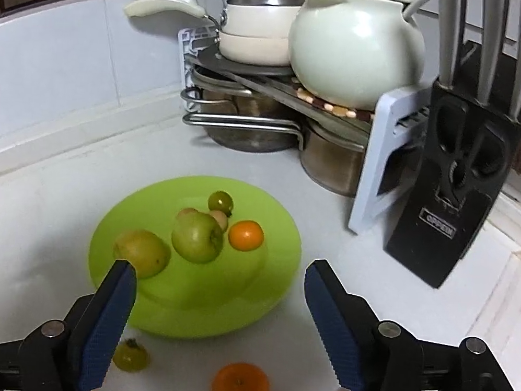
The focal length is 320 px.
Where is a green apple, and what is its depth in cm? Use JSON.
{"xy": [196, 234], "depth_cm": 29.6}
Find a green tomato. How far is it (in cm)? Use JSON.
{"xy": [130, 357], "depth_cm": 21.6}
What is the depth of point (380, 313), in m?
0.26
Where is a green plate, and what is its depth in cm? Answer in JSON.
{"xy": [190, 300], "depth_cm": 27.8}
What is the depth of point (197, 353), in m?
0.24
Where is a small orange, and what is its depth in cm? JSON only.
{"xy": [240, 388], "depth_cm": 18.6}
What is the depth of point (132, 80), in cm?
53.9
